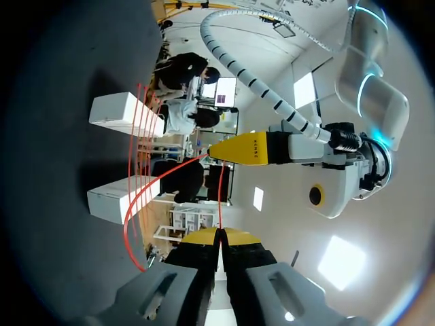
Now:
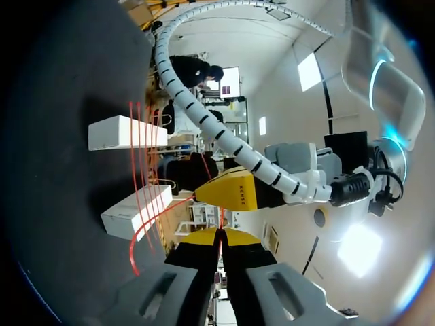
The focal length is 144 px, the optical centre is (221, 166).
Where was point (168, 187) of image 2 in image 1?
[158, 179]
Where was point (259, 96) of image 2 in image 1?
[252, 109]
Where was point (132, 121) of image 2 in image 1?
[138, 101]
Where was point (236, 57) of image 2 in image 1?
hidden
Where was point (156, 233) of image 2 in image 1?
[138, 226]
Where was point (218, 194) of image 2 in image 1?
[233, 149]
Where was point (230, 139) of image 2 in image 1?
[261, 86]
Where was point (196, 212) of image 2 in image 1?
[176, 217]
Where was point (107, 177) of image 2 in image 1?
[100, 155]
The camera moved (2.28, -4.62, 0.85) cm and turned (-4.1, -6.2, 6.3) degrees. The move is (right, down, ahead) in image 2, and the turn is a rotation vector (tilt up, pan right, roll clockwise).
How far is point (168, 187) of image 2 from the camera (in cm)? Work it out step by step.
Match in image 1: (158, 179)
Lens distortion: too large to triangulate
Estimated depth ≈ 50.3 cm
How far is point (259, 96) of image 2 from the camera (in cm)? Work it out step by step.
Match in image 1: (252, 109)
Lens distortion: too large to triangulate
Estimated depth ≈ 473.7 cm
